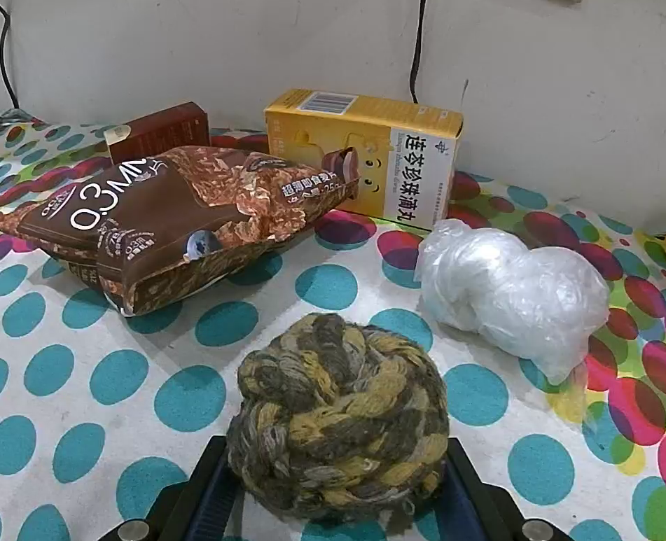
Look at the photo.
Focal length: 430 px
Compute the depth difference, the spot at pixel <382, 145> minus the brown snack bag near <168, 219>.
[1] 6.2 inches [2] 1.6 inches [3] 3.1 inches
[2] 1.6 inches
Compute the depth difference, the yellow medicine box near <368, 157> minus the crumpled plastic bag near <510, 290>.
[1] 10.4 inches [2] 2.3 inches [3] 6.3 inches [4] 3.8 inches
[2] 2.3 inches
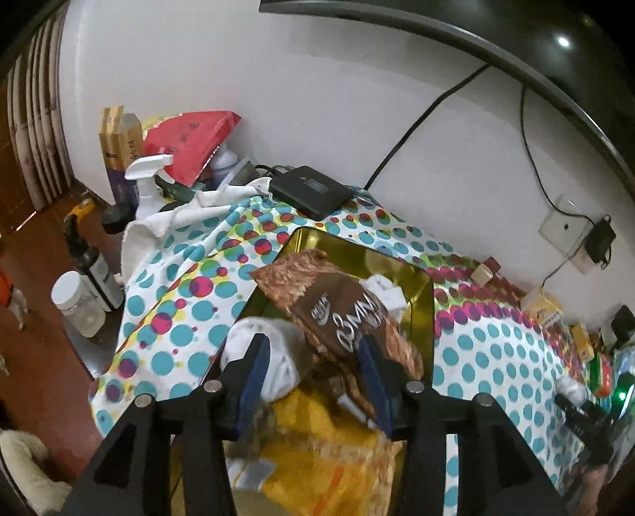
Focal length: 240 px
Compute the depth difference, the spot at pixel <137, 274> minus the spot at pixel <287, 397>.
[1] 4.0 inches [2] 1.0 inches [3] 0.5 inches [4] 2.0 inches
[1] 4.0 inches
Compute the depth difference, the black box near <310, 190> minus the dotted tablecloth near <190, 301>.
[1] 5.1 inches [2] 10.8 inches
[1] 5.1 inches
